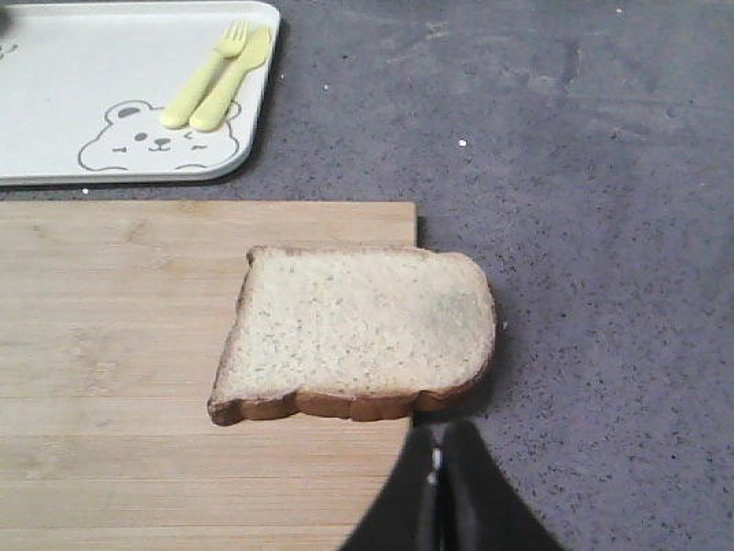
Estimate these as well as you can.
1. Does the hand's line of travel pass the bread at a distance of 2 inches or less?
No.
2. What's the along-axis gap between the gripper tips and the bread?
Around 8.6 inches.
